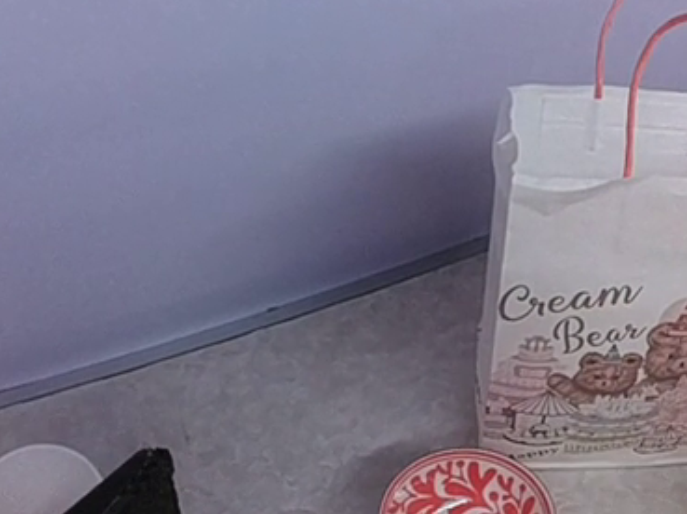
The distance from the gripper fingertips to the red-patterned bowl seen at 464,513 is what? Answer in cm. 38.5 cm
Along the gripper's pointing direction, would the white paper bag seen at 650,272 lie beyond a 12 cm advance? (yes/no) yes
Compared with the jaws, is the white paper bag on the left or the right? right
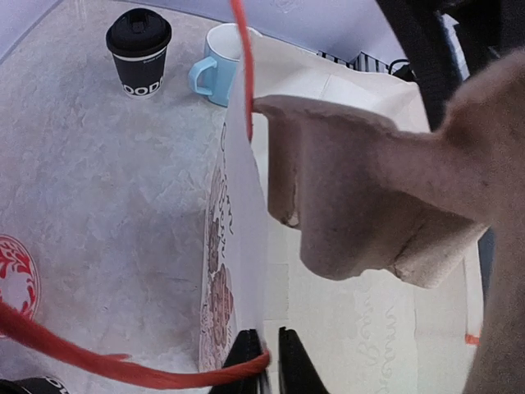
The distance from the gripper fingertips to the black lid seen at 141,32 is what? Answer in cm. 36.6 cm
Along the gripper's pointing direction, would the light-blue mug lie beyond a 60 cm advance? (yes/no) no
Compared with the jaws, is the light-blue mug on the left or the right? left
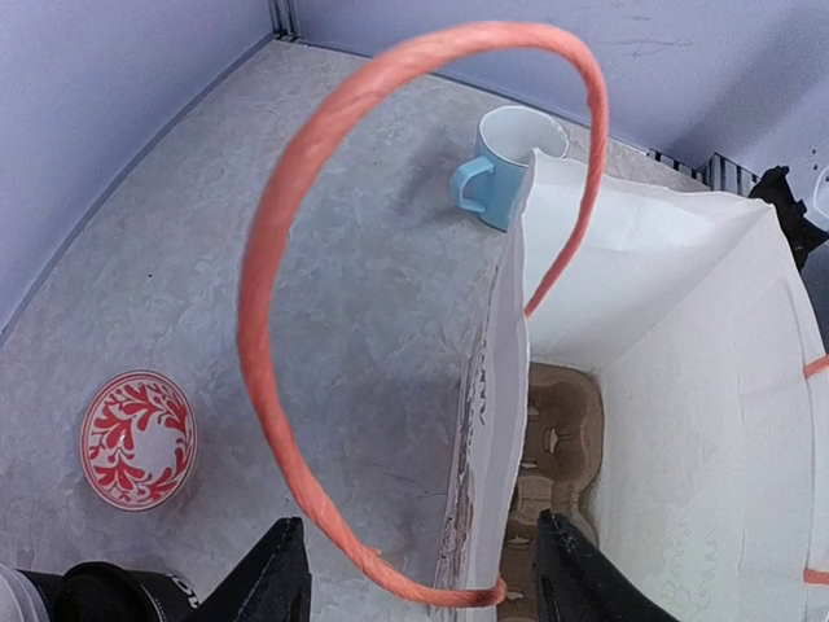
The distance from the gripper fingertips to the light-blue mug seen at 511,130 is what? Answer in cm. 39.4 cm
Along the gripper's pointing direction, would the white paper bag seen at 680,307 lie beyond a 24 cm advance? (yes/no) no
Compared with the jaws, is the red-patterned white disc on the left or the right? left
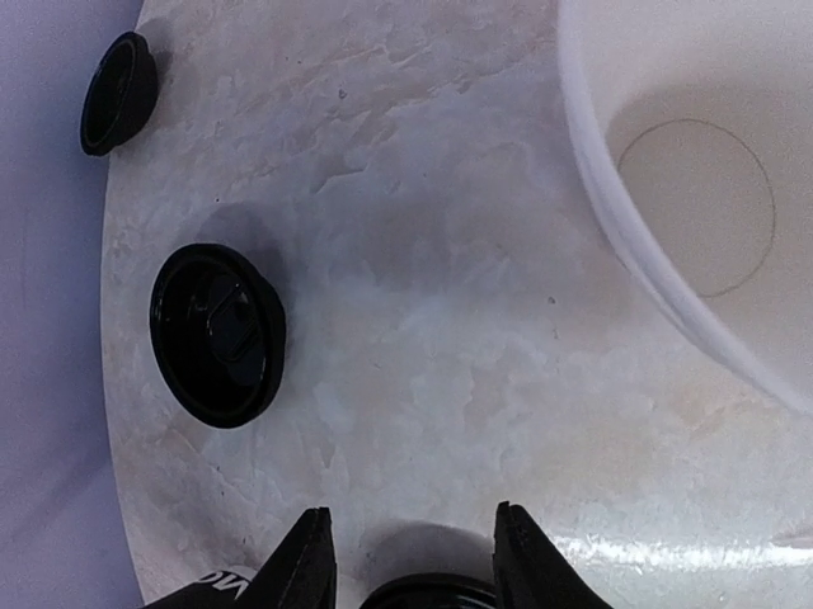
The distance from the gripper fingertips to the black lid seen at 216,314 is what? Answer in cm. 17.0 cm
